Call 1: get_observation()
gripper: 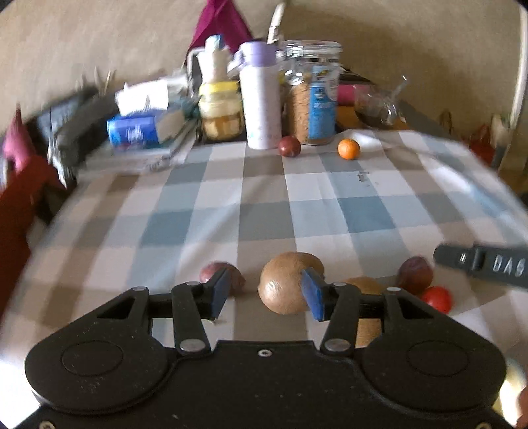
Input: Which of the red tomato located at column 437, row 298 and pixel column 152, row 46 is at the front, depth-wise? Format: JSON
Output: {"result": "red tomato located at column 437, row 298"}
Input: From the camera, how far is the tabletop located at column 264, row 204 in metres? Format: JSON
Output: {"result_m": 0.319}
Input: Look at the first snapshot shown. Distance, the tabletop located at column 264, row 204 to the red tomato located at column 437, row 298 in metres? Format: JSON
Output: {"result_m": 0.231}
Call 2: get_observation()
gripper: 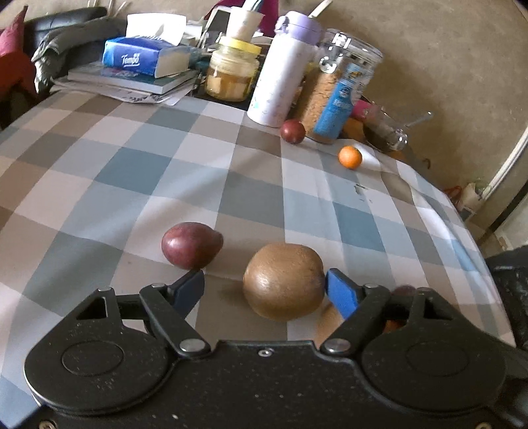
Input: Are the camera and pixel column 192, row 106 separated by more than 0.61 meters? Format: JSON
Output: {"result": false}
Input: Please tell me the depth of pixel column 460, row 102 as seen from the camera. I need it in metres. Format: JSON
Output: {"result_m": 1.243}
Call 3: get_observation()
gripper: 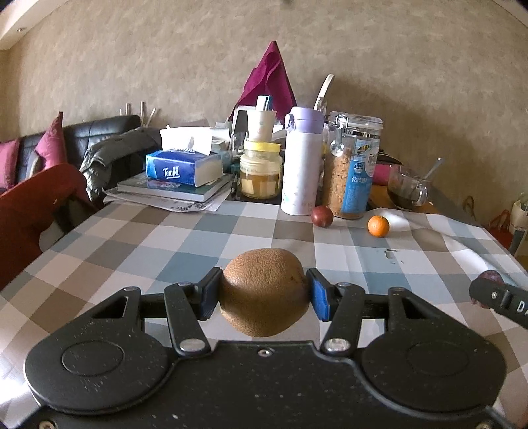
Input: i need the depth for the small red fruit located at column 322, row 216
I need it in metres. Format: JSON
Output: {"result_m": 0.395}
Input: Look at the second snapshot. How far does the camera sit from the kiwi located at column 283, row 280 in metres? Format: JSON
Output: {"result_m": 0.142}
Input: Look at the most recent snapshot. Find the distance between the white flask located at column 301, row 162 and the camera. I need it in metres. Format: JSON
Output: {"result_m": 0.406}
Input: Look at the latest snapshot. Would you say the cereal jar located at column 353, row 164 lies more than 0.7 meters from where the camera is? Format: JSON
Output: {"result": false}
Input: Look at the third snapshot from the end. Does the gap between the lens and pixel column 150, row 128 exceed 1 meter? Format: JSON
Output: {"result": false}
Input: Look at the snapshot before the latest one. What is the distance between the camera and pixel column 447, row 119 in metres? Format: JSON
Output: {"result_m": 1.358}
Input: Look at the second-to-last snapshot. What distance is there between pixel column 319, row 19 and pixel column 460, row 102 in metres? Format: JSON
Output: {"result_m": 1.184}
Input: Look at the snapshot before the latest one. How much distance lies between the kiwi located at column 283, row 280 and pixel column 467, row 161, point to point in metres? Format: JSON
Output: {"result_m": 2.281}
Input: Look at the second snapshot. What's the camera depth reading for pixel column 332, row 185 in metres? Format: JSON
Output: {"result_m": 0.315}
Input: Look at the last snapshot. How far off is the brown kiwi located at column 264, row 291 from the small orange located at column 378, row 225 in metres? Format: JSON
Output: {"result_m": 0.319}
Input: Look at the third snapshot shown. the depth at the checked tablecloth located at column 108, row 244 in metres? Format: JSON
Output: {"result_m": 0.321}
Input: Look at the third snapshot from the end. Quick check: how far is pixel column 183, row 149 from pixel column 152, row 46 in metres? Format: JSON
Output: {"result_m": 1.258}
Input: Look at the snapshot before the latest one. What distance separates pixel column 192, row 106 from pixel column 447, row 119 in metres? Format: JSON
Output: {"result_m": 1.850}
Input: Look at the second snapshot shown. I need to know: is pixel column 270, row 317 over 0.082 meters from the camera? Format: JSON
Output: {"result": true}
